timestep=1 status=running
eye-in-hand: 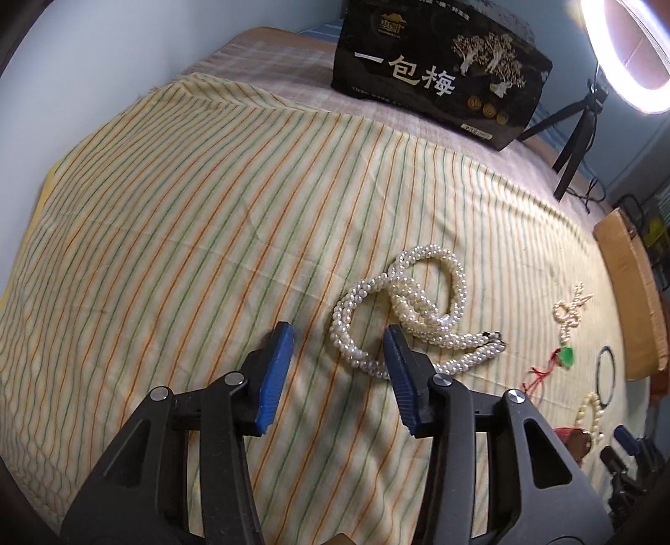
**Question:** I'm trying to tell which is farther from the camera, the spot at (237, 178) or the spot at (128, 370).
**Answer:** spot at (237, 178)

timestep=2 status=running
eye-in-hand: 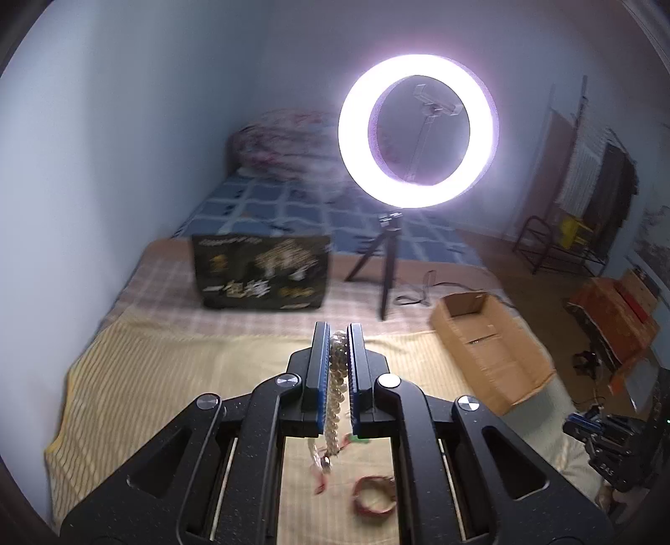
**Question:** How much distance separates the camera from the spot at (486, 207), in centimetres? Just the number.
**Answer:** 186.2

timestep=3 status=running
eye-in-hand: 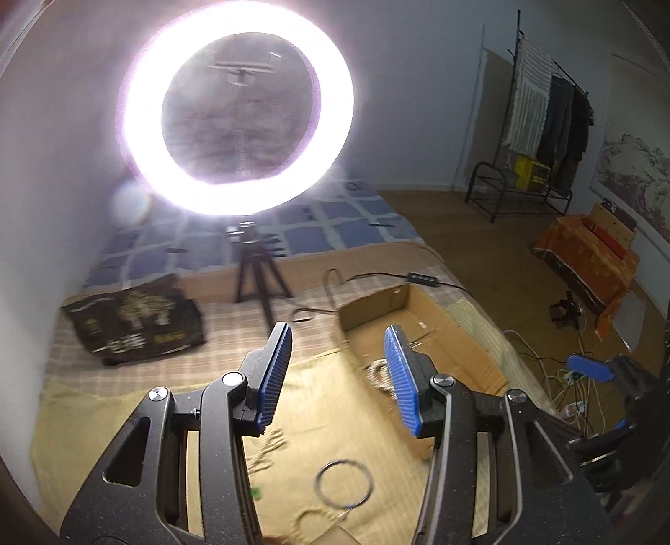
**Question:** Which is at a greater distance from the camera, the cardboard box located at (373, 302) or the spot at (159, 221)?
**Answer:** spot at (159, 221)

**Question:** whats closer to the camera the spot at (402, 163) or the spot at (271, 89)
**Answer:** spot at (271, 89)

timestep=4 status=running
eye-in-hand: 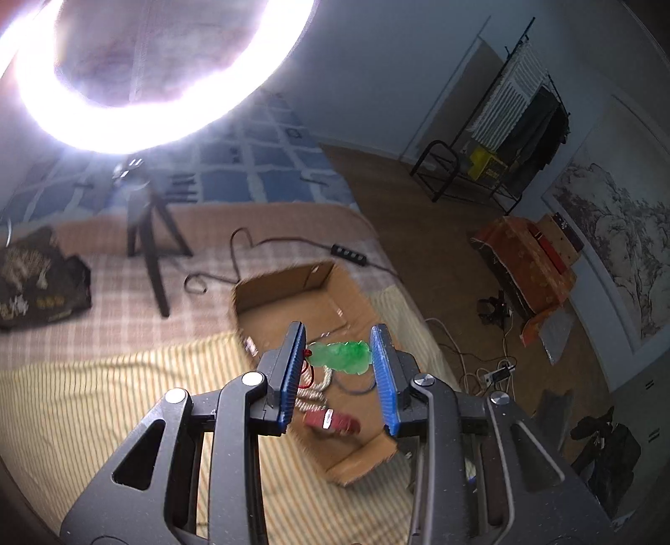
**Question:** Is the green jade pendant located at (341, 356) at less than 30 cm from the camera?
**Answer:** yes

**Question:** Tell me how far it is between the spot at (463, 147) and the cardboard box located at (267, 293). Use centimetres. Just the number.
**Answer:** 244.0

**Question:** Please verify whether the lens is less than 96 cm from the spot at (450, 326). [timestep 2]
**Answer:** yes

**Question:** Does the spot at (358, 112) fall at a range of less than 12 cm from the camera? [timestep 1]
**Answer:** no

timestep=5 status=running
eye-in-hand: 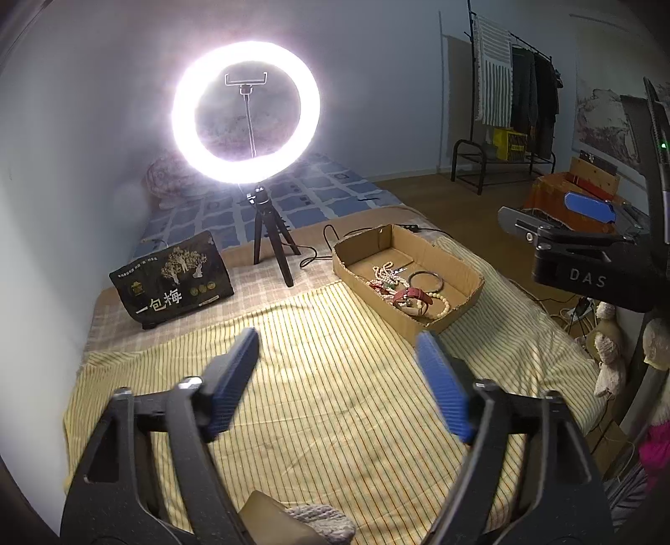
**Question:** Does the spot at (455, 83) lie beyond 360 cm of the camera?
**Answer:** no

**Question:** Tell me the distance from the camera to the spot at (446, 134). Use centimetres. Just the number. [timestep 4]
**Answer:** 192.7

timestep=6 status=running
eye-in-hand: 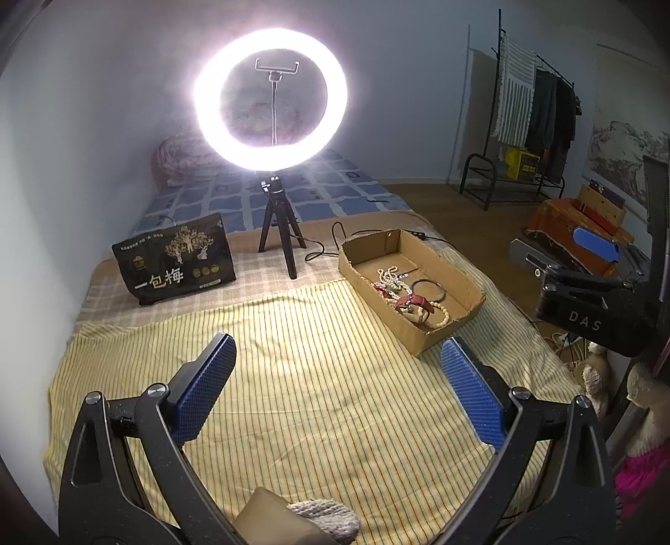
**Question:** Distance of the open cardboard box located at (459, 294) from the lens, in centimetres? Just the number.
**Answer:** 46.2

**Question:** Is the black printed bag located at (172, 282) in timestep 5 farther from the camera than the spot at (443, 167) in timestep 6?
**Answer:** no

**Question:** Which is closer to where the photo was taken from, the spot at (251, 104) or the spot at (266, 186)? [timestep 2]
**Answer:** spot at (266, 186)

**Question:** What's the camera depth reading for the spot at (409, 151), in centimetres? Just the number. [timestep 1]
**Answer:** 19.8

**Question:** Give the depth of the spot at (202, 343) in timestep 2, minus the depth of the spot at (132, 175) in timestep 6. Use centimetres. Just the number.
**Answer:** -36.7

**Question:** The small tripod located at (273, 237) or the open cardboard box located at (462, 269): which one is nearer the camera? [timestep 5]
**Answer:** open cardboard box

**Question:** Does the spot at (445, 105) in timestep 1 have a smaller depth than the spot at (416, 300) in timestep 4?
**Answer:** yes

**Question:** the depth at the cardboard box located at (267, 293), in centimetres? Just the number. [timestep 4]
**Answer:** 34.7

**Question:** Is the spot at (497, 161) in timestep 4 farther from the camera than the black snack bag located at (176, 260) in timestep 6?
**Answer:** yes

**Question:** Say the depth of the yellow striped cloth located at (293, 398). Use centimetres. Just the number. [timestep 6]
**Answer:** 31.8

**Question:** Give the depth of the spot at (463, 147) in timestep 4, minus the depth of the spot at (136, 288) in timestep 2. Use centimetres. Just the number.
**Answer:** 164.0

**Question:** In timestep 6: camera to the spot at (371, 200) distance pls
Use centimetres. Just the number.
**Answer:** 89.6

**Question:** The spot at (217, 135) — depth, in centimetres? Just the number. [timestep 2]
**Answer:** 84.5

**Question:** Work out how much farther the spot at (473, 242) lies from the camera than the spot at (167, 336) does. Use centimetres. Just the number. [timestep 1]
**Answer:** 6.7

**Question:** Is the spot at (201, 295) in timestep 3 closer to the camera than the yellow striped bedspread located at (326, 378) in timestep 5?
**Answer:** no

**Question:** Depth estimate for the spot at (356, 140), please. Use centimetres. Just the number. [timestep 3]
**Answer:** 157.0

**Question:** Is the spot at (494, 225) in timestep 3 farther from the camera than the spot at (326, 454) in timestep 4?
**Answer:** yes

